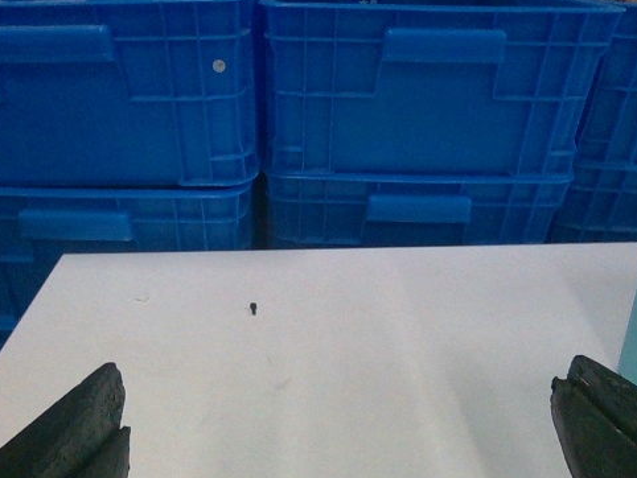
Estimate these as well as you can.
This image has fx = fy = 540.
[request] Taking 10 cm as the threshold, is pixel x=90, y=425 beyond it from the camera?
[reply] no
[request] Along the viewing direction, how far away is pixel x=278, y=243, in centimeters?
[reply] 57.5 cm
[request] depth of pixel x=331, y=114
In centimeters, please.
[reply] 49.7 cm
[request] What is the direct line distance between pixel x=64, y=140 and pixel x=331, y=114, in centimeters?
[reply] 23.8 cm
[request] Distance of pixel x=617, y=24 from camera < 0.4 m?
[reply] no
